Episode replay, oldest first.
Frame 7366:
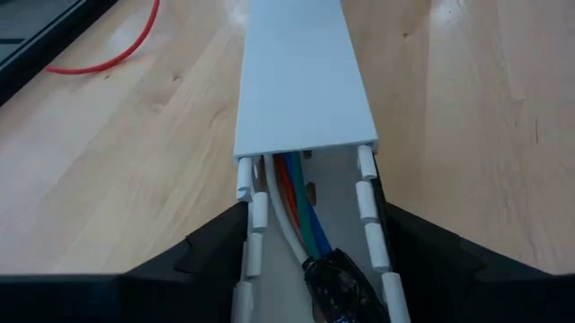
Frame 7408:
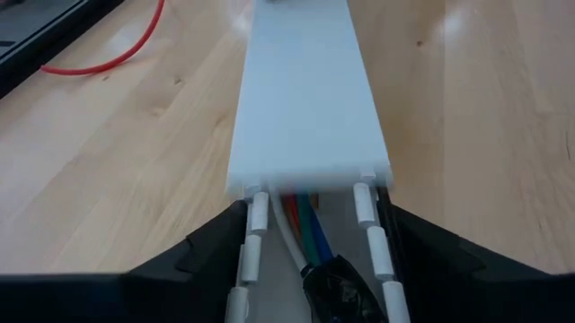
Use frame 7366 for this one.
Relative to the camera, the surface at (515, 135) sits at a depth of 148 millimetres.
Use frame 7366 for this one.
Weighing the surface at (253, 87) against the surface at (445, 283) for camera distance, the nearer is the surface at (445, 283).
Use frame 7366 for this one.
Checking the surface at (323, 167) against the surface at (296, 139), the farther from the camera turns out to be the surface at (323, 167).
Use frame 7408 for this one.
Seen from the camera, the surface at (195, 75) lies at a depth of 220 millimetres.
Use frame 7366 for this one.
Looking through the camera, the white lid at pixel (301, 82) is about 127 millimetres away.
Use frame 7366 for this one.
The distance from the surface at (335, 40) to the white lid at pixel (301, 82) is 33 millimetres.
